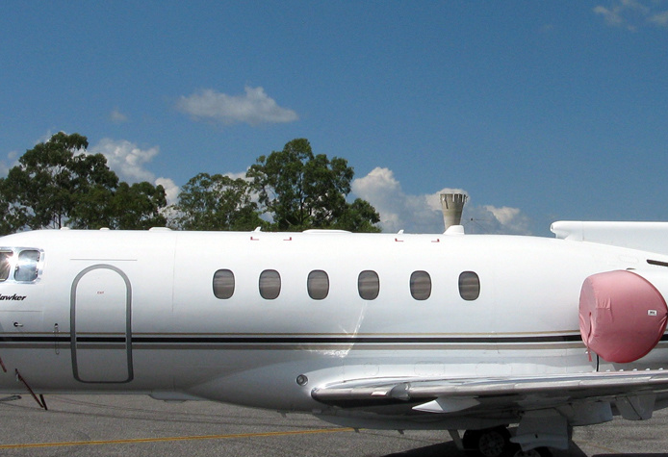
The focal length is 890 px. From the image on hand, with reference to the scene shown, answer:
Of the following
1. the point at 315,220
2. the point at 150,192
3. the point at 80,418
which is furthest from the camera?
the point at 150,192

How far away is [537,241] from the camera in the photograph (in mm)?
12676

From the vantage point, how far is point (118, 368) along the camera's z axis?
39.8 ft

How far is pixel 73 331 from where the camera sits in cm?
1221

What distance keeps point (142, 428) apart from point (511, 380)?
919 cm

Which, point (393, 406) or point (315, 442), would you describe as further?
point (315, 442)

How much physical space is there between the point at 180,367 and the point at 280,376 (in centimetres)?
133

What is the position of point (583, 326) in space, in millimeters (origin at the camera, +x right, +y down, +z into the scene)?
(3393, 1334, 11686)

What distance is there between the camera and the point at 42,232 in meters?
13.5

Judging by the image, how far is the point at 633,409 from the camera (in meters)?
10.2

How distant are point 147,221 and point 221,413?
1716 inches

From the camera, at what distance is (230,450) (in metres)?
13.8

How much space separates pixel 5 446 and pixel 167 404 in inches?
282

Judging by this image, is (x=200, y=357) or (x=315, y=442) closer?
(x=200, y=357)

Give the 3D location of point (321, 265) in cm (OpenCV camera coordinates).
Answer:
(-16, 50, 1207)

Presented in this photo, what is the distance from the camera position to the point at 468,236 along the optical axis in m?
12.8

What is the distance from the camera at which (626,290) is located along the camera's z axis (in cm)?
1107

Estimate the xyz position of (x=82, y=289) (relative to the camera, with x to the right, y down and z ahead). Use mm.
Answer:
(-3268, 824, 12236)

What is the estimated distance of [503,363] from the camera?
11807 millimetres

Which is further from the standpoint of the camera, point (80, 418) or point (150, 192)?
point (150, 192)

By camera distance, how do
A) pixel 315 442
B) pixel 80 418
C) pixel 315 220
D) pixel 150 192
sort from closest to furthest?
pixel 315 442, pixel 80 418, pixel 315 220, pixel 150 192

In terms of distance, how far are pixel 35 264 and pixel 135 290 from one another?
4.68ft

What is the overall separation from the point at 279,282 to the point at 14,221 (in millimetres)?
61022
